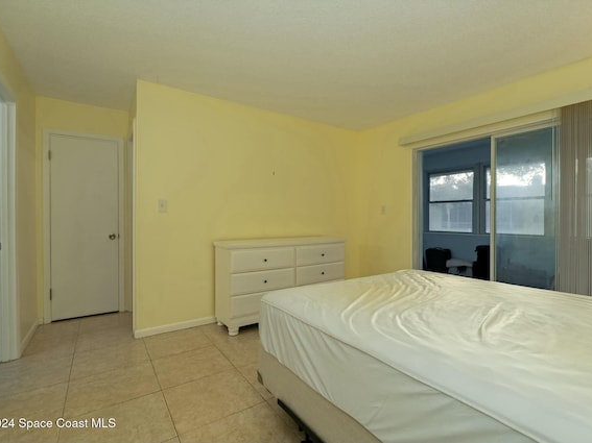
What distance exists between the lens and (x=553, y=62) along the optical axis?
240 cm

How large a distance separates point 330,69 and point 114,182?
2760 millimetres

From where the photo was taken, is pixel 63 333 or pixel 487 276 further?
pixel 487 276

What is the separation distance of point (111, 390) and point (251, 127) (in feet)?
8.88

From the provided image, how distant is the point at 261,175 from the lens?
3.61 metres

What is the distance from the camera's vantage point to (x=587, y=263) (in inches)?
91.3

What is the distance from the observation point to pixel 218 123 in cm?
331

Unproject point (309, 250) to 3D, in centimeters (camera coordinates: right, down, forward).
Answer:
(16, 32, 337)

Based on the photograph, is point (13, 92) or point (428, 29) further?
point (13, 92)

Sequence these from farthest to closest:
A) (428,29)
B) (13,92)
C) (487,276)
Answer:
1. (487,276)
2. (13,92)
3. (428,29)

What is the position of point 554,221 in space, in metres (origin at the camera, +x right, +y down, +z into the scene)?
(2.25, 0.00, 2.54)

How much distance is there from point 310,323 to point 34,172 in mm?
3391

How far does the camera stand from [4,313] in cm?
240

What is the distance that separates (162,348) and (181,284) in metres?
0.65

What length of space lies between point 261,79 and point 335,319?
7.73 feet

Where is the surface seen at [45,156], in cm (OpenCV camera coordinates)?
(-260, -67, 333)

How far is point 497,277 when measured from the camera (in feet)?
9.84

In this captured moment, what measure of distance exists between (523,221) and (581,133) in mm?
850

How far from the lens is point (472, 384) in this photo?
80 cm

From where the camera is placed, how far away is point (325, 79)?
282 cm

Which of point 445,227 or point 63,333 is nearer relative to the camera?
point 63,333

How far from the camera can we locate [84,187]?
3.53m

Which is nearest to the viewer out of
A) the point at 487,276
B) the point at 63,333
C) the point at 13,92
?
the point at 13,92
